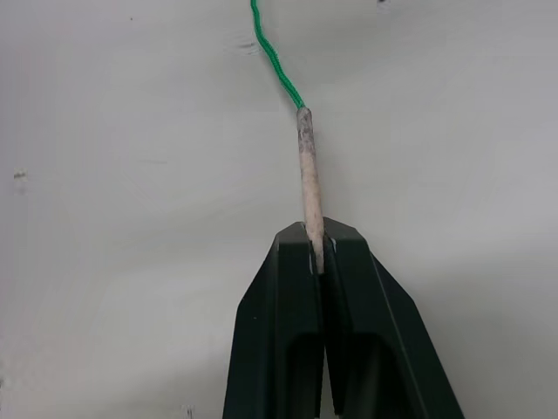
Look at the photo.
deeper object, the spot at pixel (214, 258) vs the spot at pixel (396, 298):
The spot at pixel (214, 258)
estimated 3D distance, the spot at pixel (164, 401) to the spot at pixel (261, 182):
0.065 m
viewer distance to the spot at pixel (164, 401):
0.086 m
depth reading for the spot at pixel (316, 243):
0.083 m
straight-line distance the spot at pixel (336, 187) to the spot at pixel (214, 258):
0.042 m
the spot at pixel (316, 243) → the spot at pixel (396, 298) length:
0.023 m
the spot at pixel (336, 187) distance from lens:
0.103 m
